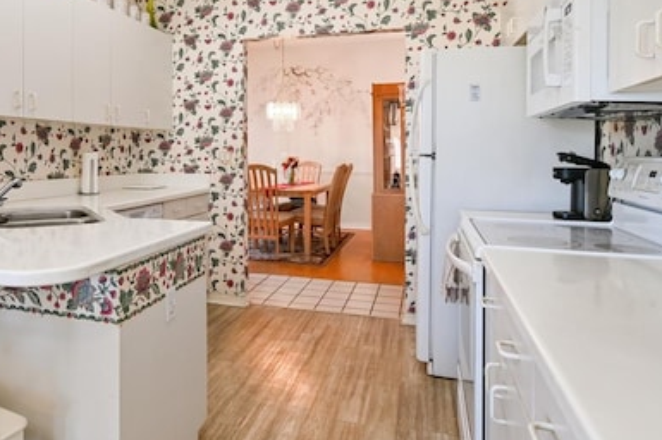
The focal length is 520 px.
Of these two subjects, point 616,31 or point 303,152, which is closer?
point 616,31

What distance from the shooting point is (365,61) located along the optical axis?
6902 millimetres

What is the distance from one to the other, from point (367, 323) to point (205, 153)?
174 cm

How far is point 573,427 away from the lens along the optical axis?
2.16 feet

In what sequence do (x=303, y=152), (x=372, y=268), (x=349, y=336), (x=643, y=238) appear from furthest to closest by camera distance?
1. (x=303, y=152)
2. (x=372, y=268)
3. (x=349, y=336)
4. (x=643, y=238)

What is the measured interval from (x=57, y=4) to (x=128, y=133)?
130 centimetres

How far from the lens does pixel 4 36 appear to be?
7.15ft

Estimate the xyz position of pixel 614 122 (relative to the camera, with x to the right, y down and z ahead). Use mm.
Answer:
(1262, -450, 2510)

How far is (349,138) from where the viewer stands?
23.5 ft

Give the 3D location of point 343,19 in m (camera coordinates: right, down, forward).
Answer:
(0.08, -1.42, 3.60)

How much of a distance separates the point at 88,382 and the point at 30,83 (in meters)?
1.72

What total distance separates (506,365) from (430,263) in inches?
66.3

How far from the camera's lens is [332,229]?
6.11 meters

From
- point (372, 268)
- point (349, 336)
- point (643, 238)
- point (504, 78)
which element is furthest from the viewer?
point (372, 268)

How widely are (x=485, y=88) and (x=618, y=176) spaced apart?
83 cm

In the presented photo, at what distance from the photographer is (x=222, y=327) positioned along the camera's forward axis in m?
3.46

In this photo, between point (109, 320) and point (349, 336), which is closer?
point (109, 320)

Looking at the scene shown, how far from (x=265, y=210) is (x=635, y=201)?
12.3 ft

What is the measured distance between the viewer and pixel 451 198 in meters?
2.78

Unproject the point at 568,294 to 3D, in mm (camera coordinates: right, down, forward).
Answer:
(467, 145, 1131)

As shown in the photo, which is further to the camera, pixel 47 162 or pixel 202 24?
pixel 202 24

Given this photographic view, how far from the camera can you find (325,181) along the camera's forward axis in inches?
286

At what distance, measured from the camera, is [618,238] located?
6.18ft
